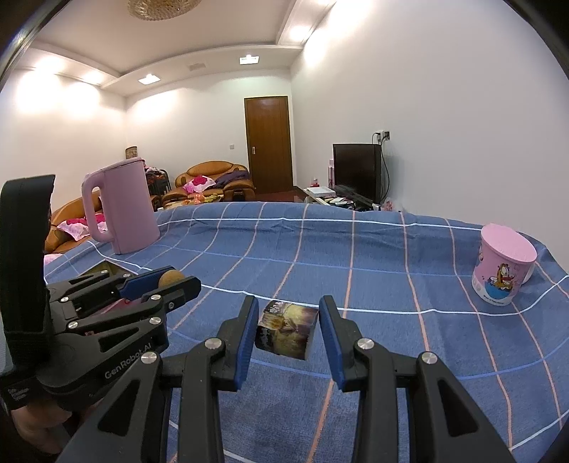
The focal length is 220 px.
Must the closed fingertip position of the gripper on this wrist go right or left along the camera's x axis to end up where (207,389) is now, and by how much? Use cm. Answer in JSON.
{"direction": "left", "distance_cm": 2.5}

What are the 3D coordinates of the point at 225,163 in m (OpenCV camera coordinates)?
(-1.150, -1.519, 3.776)

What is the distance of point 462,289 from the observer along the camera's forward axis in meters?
0.234

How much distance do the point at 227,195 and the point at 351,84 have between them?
89.86 inches

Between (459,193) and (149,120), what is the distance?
4.984 metres

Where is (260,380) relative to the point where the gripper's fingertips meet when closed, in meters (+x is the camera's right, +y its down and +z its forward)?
(-0.024, 0.080, 0.032)

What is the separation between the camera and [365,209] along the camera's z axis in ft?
5.183

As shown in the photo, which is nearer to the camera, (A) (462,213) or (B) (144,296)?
(B) (144,296)

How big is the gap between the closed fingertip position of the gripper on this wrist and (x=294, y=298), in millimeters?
139

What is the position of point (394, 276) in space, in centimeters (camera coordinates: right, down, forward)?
(15.5, 4.6, 28.5)

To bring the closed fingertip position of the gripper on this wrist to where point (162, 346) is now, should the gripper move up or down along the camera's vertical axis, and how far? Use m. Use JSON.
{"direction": "down", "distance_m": 0.017}

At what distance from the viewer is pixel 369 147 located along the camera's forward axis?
4.652 feet

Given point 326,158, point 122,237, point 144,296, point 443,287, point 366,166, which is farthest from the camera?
point 326,158

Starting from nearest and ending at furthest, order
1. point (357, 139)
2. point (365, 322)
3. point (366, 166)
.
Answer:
point (365, 322) < point (366, 166) < point (357, 139)

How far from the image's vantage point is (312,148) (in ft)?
10.413

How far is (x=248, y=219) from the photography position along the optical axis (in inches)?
16.69

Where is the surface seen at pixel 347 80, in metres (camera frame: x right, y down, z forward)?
(0.603, -1.637, 1.664)

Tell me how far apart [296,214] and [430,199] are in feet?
3.669

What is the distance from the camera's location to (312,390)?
14.9 centimetres

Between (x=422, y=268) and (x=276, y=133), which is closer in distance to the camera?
(x=422, y=268)

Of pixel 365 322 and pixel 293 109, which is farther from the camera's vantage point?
pixel 293 109

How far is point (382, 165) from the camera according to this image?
1470mm

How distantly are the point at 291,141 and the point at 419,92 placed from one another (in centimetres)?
350.2

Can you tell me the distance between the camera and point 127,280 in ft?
0.448

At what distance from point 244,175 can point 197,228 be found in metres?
3.307

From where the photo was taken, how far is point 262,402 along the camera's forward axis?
14.0 centimetres

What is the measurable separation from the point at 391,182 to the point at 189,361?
1.704 m
